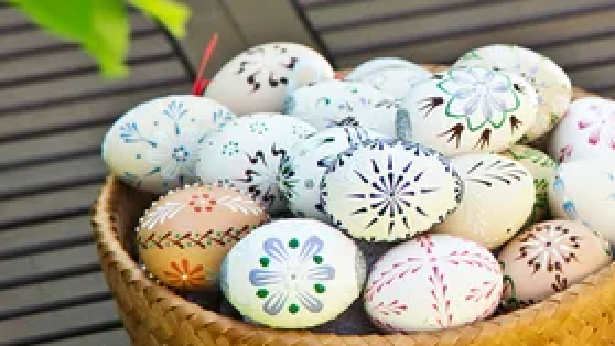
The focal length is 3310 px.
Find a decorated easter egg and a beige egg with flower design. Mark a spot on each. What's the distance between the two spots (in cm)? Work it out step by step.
Decorated easter egg: at (294, 274), depth: about 128.4 cm
Beige egg with flower design: at (468, 111), depth: about 135.0 cm
Offset in the image plane: about 8.9 cm
Depth offset = 135.0 - 128.4 = 6.6 cm
Straight-line distance = sqrt(offset in the image plane^2 + depth offset^2) = sqrt(8.9^2 + 6.6^2) = 11.1 cm
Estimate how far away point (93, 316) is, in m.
1.437
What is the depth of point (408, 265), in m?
1.299
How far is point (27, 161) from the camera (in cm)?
155.7
